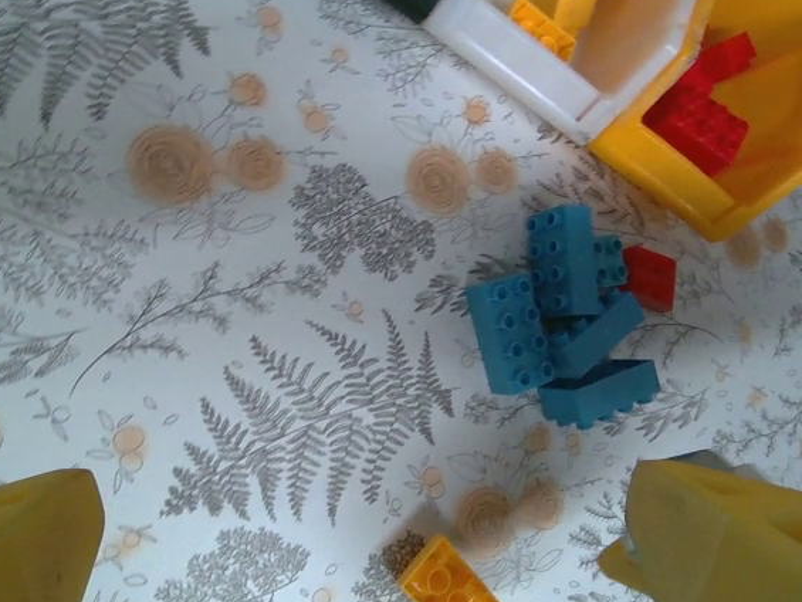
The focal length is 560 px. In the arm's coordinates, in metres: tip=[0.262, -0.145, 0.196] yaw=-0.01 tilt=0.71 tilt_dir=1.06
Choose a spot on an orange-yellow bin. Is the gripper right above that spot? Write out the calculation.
Orange-yellow bin: pixel (689, 181)
Going straight down, the gripper lands at: (214, 418)
Error right in the picture: about 0.277 m
Error up in the picture: about 0.135 m
Picture right, in the arm's axes = (cos(yaw), sin(yaw)) = (cos(-0.01), sin(-0.01)) = (1.000, -0.010)
Picture up, in the arm's axes = (-sin(yaw), cos(yaw)) = (0.010, 1.000)
Move = error right * picture right + error up * picture up = 0.277 * (1.000, -0.010) + 0.135 * (0.010, 1.000) = (0.278, 0.132) m
Goal = tip + move = (0.262, -0.145) + (0.278, 0.132) = (0.540, -0.013) m
Distance to move = sqrt(0.278^2 + 0.132^2) = 0.308 m
Lined up (within 0.02 m)? 0.308 >= 0.02, so no
